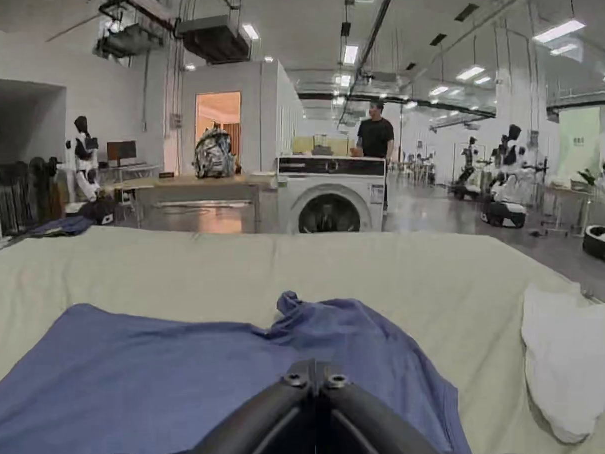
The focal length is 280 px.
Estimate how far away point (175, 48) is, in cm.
509.7
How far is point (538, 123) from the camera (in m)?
4.838
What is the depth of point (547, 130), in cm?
481.4
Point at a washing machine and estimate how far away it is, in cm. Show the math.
Pixel: (323, 193)
Edges: (278, 194), (384, 194)
Size in the image = 384 - 278 = 106 px
Actual size ≈ 58.0 cm
Distance from the camera = focal length × actual size / size in the image = 280 × 58.0 / 106 = 153.2 cm
